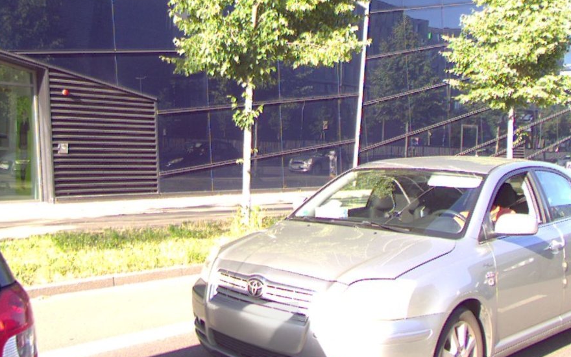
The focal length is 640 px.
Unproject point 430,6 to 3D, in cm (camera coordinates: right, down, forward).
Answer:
(492, -575, 2343)

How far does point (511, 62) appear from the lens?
1768cm

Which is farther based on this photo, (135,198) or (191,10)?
(135,198)

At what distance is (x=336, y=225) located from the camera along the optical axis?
179 inches

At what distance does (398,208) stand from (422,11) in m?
18.9

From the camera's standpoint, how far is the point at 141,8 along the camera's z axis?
13706 mm

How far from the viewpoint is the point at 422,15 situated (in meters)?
22.9

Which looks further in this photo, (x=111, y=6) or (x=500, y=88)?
(x=500, y=88)

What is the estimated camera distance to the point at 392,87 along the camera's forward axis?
21.7 meters

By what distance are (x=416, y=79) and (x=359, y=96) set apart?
349cm

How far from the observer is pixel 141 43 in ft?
45.0

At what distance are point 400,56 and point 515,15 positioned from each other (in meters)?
4.63

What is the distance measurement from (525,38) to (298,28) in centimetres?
793

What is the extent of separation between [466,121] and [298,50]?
17036 millimetres

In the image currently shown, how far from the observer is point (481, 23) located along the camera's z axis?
58.5ft

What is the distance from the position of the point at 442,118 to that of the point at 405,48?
11.5ft

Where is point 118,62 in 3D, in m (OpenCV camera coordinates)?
(-3.58, -2.39, 13.38)

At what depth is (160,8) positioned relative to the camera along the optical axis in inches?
552

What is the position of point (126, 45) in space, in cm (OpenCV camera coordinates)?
(-340, -276, 1342)

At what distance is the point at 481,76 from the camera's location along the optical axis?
1653 cm

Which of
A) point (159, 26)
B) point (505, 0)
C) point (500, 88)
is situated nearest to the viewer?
point (159, 26)

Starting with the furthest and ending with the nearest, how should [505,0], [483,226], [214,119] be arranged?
1. [505,0]
2. [214,119]
3. [483,226]

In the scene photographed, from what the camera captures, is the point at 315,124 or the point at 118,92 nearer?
the point at 118,92
